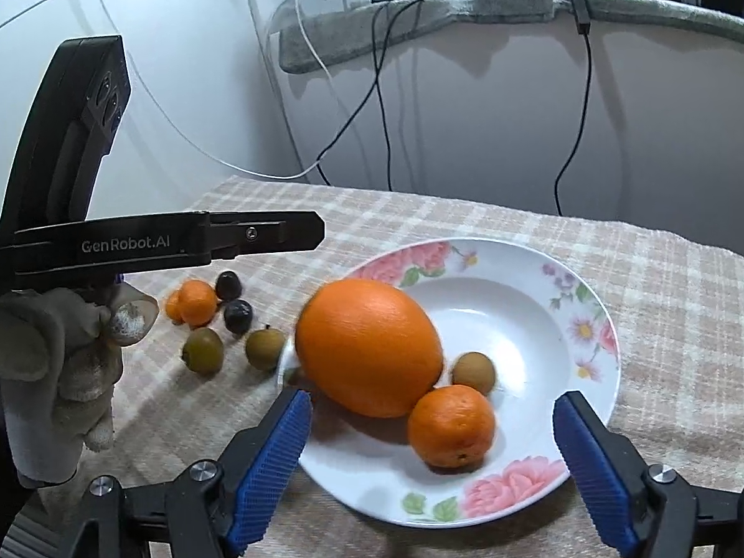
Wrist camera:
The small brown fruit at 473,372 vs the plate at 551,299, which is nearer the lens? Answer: small brown fruit
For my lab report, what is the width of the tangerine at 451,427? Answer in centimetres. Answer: 3.8
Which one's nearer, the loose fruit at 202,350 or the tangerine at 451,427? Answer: tangerine
